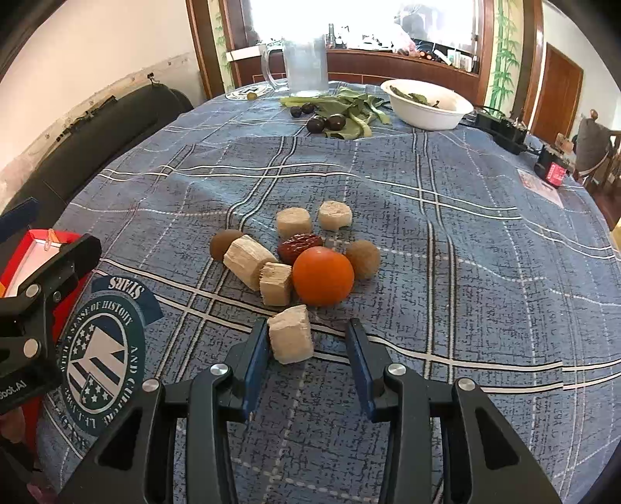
> Locate a pale cut fruit chunk with one point.
<291, 334>
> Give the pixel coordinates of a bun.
no bun visible
> From the camera, how far is the point at <379, 373> in inches? Spell it out.
three inches
> Which is nearer in depth, the orange round fruit or the point at <307, 90>?
the orange round fruit
